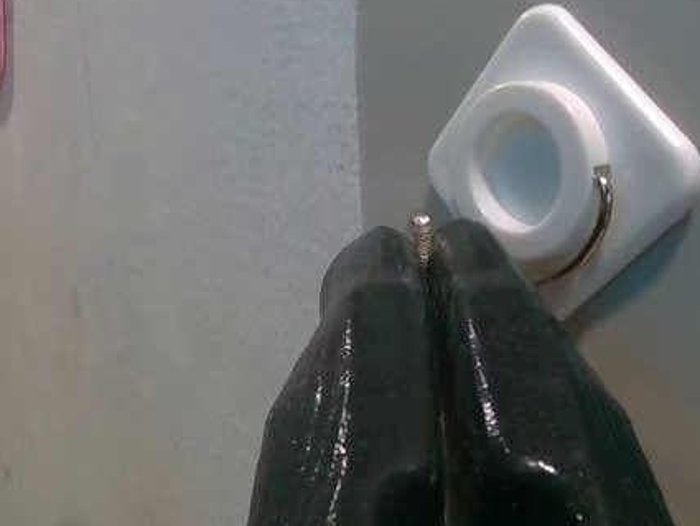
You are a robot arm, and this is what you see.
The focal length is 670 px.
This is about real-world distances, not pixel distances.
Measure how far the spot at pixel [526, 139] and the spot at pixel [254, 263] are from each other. 11.7 cm
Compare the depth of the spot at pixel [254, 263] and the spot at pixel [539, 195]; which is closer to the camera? the spot at pixel [539, 195]
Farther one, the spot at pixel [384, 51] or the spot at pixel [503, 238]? the spot at pixel [384, 51]
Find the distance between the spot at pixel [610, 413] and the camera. 6.3 cm
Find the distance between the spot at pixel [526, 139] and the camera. 11.3 cm
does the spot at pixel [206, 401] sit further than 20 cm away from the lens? yes
